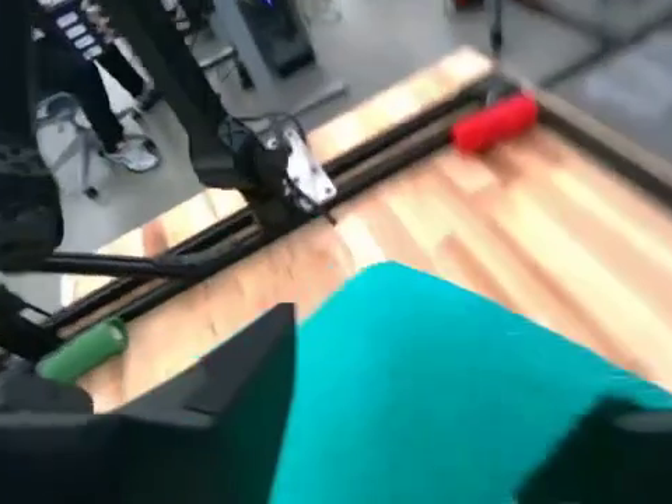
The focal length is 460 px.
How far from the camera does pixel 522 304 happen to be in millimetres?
451

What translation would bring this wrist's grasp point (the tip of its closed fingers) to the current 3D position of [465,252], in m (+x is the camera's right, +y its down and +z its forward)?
(0.135, -0.017, 0.400)

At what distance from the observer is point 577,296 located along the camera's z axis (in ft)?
1.43

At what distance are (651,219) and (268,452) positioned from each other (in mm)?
511

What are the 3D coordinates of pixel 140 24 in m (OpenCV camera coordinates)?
(-0.173, -0.202, 0.398)

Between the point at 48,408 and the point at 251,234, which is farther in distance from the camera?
the point at 251,234

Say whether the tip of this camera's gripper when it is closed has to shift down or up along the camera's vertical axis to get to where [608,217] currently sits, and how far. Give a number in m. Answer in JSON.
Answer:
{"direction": "up", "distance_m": 0.054}

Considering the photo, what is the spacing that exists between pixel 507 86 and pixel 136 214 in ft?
6.55

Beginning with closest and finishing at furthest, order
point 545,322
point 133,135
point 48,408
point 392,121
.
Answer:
point 48,408, point 545,322, point 392,121, point 133,135

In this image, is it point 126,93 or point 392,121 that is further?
point 126,93

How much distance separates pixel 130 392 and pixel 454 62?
676 mm

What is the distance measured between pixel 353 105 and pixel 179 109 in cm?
177.6

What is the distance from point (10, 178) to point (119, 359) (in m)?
0.35

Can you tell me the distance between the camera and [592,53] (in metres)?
1.78

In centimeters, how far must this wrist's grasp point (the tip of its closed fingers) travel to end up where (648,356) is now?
38.4

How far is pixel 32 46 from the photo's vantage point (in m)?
0.32

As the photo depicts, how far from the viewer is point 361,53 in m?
2.39

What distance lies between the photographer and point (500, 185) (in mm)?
549

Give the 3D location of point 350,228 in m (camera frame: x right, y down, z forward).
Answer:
(0.020, -0.030, 0.591)

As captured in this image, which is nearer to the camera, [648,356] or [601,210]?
[648,356]

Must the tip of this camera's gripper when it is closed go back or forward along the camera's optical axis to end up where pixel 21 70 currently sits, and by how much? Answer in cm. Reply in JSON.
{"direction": "forward", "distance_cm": 20.1}

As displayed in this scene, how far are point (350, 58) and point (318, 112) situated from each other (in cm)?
44.2

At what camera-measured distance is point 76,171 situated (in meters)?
2.65

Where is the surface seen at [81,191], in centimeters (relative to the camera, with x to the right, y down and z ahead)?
(-139.0, -33.4, 247.5)

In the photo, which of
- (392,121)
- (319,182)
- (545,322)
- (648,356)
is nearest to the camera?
(648,356)

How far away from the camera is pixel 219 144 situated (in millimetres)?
490

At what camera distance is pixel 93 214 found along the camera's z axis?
2336 millimetres
